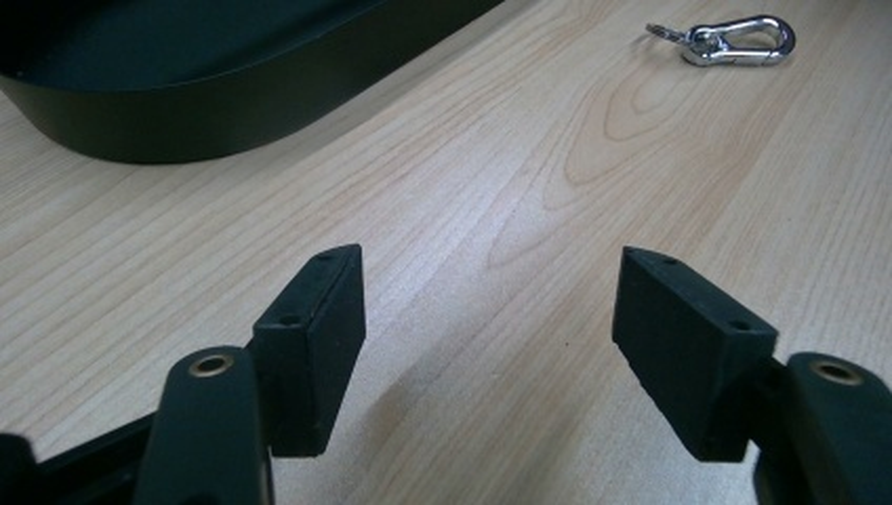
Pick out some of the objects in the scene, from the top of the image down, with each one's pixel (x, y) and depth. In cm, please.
1. silver metal carabiner: [703, 45], 19.3 cm
2. dark green tray: [123, 81], 18.9 cm

